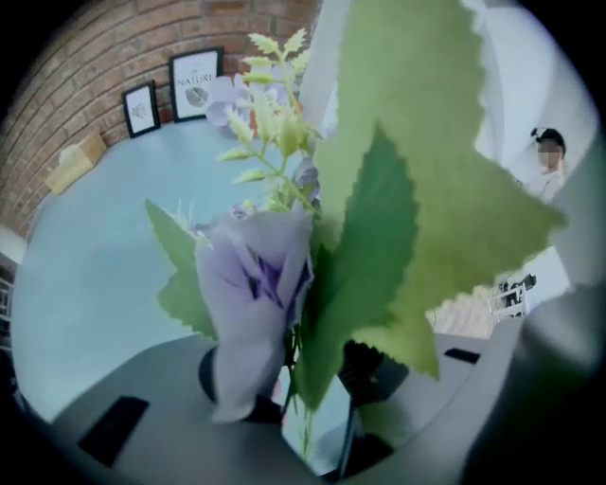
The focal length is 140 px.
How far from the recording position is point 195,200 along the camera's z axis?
0.177m

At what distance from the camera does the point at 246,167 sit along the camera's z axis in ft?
0.738

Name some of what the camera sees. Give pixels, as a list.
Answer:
- flowers [255, 276]

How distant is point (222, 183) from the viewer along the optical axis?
199mm
